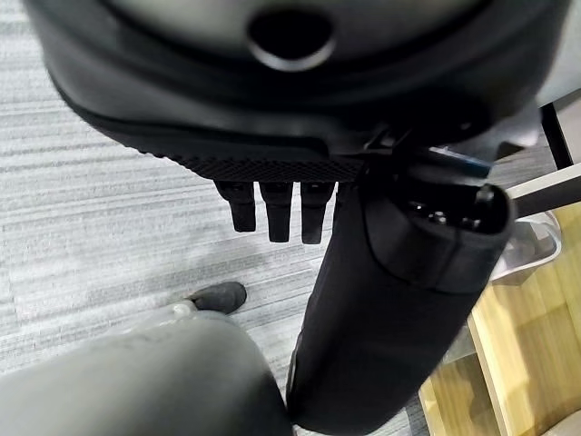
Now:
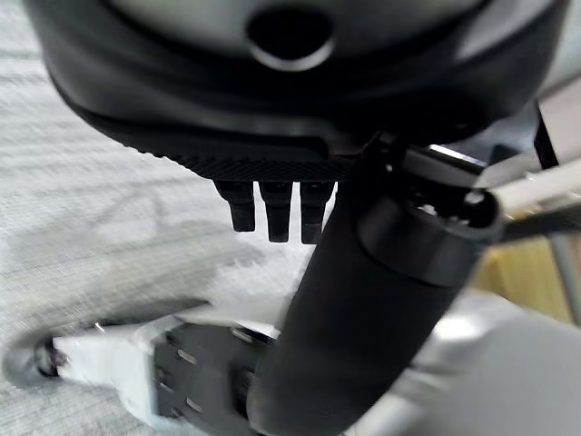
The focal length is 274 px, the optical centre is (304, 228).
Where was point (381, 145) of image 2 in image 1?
on the gripper
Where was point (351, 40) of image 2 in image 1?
on the gripper
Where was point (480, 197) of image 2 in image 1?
on the gripper
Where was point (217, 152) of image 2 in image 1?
on the gripper
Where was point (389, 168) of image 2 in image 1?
on the gripper
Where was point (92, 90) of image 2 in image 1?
on the gripper
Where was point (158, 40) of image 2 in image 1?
on the gripper
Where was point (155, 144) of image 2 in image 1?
on the gripper
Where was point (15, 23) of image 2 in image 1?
hidden
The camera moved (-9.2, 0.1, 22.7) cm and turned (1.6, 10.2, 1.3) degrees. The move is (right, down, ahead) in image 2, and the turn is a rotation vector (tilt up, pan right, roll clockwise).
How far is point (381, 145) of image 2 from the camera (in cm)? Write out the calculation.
Same point in image 1: it moves with the camera, so can't triangulate
Depth by eye ≈ 6.1 cm
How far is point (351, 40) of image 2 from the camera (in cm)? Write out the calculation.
Same point in image 1: it moves with the camera, so can't triangulate
Depth by eye ≈ 4.3 cm
